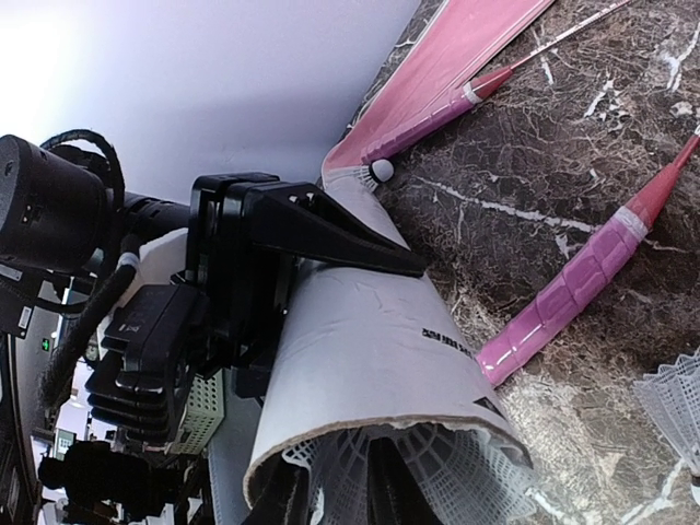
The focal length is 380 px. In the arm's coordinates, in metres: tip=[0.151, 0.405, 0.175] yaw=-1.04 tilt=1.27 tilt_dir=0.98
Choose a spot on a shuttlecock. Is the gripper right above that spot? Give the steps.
Shuttlecock: pixel (457, 478)
Spot straight below the gripper: (418, 455)
Gap right in the image ~ 0.012 m
Gap up in the image ~ -0.008 m
Image right, in the arm's axes = (cos(yaw), sin(yaw)) = (cos(-1.04), sin(-1.04)) = (0.506, -0.862)
Image up, in the arm's axes = (-sin(yaw), cos(yaw)) = (0.862, 0.506)
Move = gap right * image right + gap up * image up = 0.012 * (0.506, -0.862) + (-0.008) * (0.862, 0.506) = (-0.001, -0.014) m
Goal = tip + move = (0.151, 0.405) + (-0.001, -0.014) = (0.150, 0.391) m
Distance to move = sqrt((-0.001)**2 + (-0.014)**2) = 0.014 m
Lined up (within 0.02 m)? 0.014 < 0.02, so yes
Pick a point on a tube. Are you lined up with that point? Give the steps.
Tube: pixel (361, 350)
Spot straight below the gripper: (418, 455)
Gap right in the image ~ 0.017 m (measured parallel to the ground, though from here the point appears left of the landing spot)
Gap up in the image ~ 0.025 m
Image right, in the arm's axes = (cos(yaw), sin(yaw)) = (cos(-1.04), sin(-1.04)) = (0.506, -0.862)
Image up, in the arm's axes = (-sin(yaw), cos(yaw)) = (0.862, 0.506)
Move = gap right * image right + gap up * image up = 0.017 * (0.506, -0.862) + 0.025 * (0.862, 0.506) = (0.030, -0.002) m
Goal = tip + move = (0.151, 0.405) + (0.030, -0.002) = (0.181, 0.403) m
Distance to move = sqrt(0.030**2 + (-0.002)**2) = 0.030 m
Lined up (within 0.02 m)? 0.030 >= 0.02, so no
